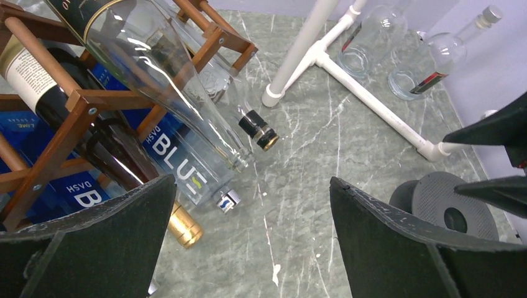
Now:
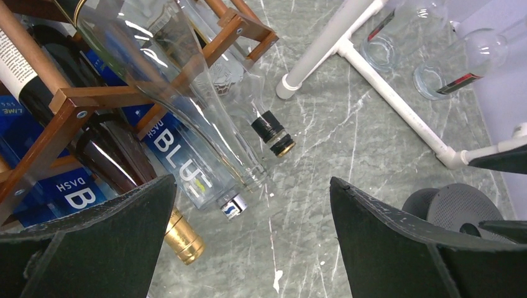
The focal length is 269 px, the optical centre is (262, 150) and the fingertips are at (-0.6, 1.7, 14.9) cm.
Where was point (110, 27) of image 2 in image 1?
[113, 45]
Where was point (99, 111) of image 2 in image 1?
[105, 115]
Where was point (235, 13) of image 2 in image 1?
[217, 26]
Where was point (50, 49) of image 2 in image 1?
[63, 66]
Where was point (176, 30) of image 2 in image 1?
[168, 44]
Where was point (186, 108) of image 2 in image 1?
[180, 106]
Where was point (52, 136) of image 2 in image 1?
[67, 132]
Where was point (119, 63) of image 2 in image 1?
[123, 72]
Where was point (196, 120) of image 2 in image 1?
[191, 117]
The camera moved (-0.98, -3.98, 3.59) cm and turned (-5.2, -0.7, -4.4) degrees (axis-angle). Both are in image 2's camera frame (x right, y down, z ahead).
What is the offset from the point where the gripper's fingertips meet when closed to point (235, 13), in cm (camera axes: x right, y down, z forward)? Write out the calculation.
Match in image 1: (217, 26)
Lens distortion: small
Corrected for the turn = (217, 26) rotated by (5.2, 0.7, 4.4) degrees = (229, -8)
Shift in y = -8 - 13 = -21 px
Pixels from centre = -8 - 150 = -158 px
Depth = (focal length · move down - pixels from centre · move ahead) / shift = (269 · (-3.98) - (-158) · 3.59) / (-21) = (-1070.62 - (-567.22)) / (-21) = -503.4 / (-21) = 24.0 cm
Right of the camera = (x - centre x) · depth / focal length = (235 - 262) · 24.0 / 269 = -2.4 cm
Down from the camera = (y - centre y) · depth / focal length = (13 - 150) · 24.0 / 269 = -12.2 cm
Offset = (right, down, depth) - fingertips = (-2.4, -12.2, 24.0) - (-0.6, 1.7, 14.9) = (-1.8, -13.9, 9.1) cm
Between the fingers? no
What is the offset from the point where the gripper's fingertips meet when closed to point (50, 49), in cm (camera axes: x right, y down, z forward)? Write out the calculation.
Match in image 1: (63, 66)
Lens distortion: small
Corrected for the turn = (63, 66) rotated by (5.2, 0.7, 4.4) degrees = (69, 24)
Shift in y = 24 - 49 = -25 px
Pixels from centre = 24 - 150 = -126 px
Depth = (focal length · move down - pixels from centre · move ahead) / shift = (269 · (-3.98) - (-126) · 3.59) / (-25) = (-1070.62 - (-452.34)) / (-25) = -618.28 / (-25) = 24.7 cm
Right of the camera ≈ -19.8 cm
Down from the camera ≈ -9.5 cm
Offset = (right, down, depth) - fingertips = (-19.8, -9.5, 24.7) - (-0.6, 1.7, 14.9) = (-19.2, -11.2, 9.8) cm
Between the fingers? no
